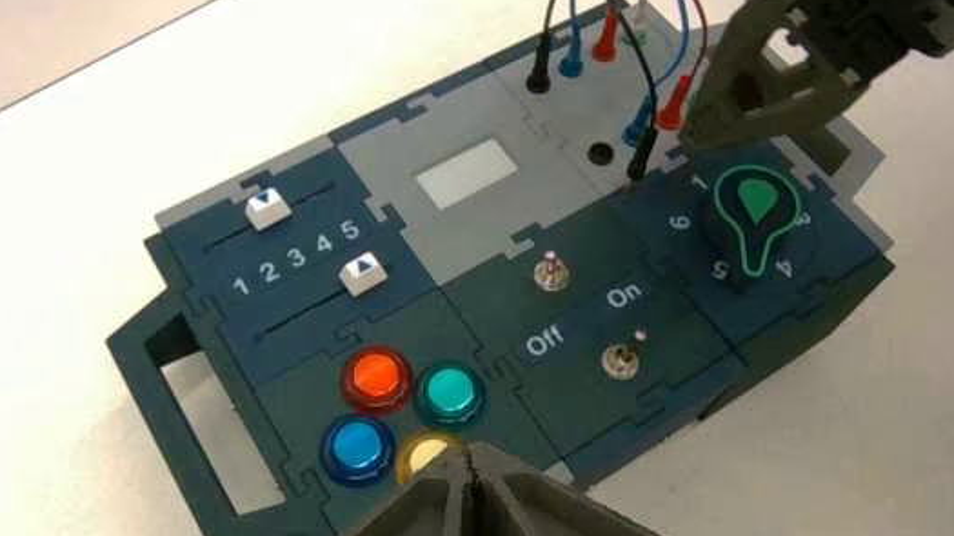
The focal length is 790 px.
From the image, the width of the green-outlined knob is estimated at 3.8 centimetres.
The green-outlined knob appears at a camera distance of 37.2 centimetres.
